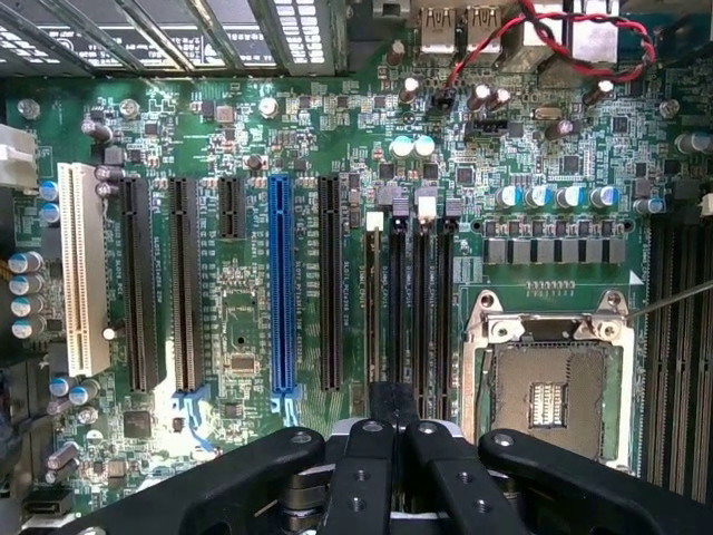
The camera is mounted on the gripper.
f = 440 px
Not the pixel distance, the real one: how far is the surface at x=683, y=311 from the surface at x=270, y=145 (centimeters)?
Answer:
19.5 cm or so.
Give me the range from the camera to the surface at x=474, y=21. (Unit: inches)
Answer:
Approximately 6.6 in.
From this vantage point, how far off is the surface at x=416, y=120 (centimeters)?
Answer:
I'd say 18.7 cm.
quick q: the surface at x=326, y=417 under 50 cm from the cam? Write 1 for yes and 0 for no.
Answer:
1
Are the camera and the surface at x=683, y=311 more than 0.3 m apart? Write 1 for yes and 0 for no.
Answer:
0
